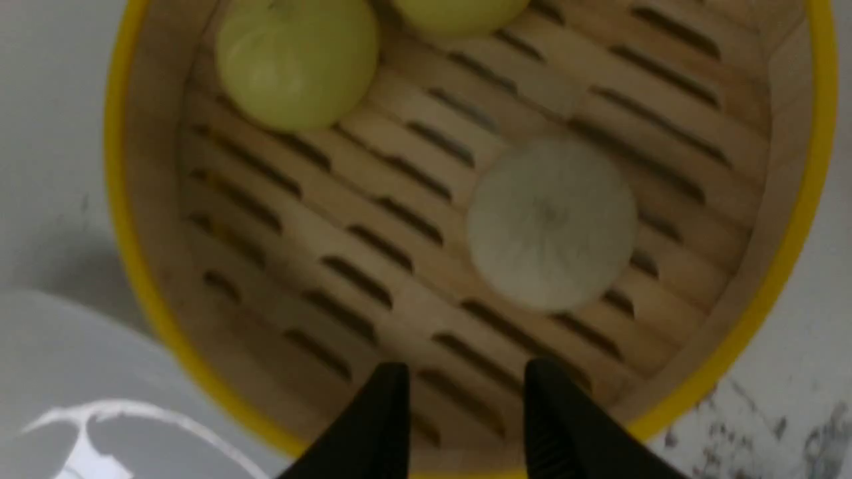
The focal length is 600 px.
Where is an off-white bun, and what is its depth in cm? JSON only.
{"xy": [551, 217], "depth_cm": 20.0}
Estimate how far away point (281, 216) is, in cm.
22.4
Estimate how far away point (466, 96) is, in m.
0.220
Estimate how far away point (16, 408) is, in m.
0.268
